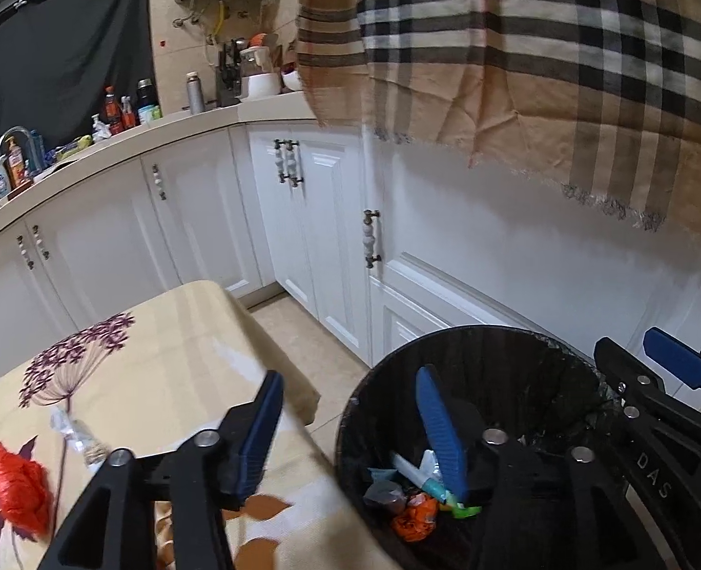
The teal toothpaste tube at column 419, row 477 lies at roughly 28 cm from the camera.
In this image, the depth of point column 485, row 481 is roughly 6 cm.
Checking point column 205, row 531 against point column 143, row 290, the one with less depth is point column 205, row 531.
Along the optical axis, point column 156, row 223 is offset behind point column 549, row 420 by 55 cm.
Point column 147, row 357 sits 21 cm from the camera.
